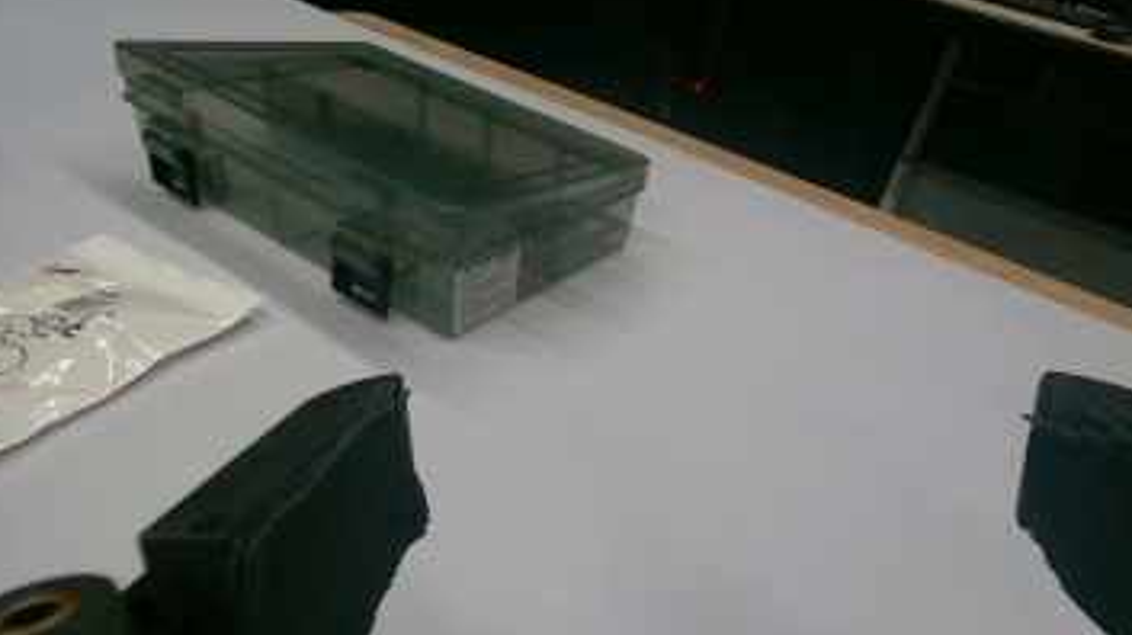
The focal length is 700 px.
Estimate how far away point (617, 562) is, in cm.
19.8
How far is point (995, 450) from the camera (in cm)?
28.0
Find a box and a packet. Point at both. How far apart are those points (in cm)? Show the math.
Box: pixel (376, 174), depth ≈ 24.3 cm
Packet: pixel (78, 335), depth ≈ 22.6 cm
Offset in the image plane ≈ 10.7 cm
Depth offset = 24.3 − 22.6 = 1.7 cm
Total distance = √(offset in the image plane² + depth offset²) = √(10.7² + 1.7²) = 10.8 cm
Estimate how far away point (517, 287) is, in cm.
28.6
